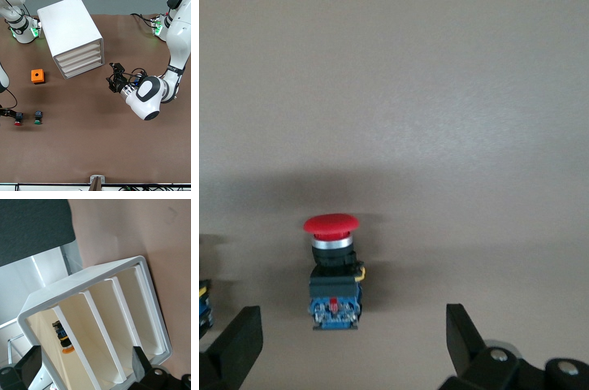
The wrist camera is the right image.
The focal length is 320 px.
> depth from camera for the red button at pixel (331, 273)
It's roughly 220 millimetres from the lens.
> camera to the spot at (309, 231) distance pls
It's roughly 212 millimetres from the lens.
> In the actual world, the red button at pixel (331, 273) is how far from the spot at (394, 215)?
It's about 63 millimetres.
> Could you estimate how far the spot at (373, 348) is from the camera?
255 millimetres, roughly.
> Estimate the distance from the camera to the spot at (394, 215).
Close to 242 millimetres.
